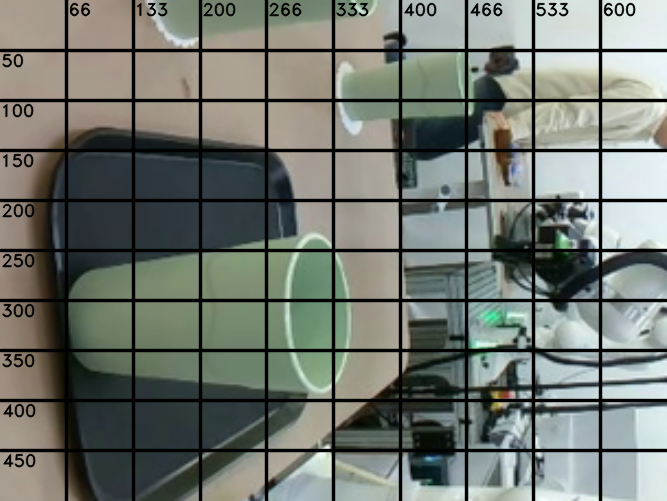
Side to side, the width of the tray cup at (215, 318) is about 7.3 centimetres.
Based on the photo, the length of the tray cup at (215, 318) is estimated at 17.2 centimetres.
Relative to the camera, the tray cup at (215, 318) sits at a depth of 36.3 centimetres.
